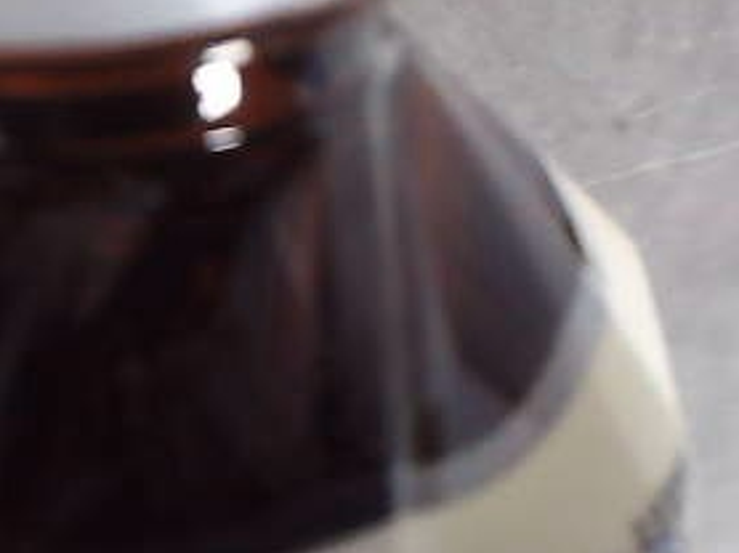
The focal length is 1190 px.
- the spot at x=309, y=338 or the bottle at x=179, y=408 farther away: spot at x=309, y=338
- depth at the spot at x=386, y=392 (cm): 9.6
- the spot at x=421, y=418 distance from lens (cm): 10.7
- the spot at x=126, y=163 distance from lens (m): 0.061
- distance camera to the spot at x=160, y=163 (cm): 6.3
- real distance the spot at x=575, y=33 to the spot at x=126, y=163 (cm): 37.2
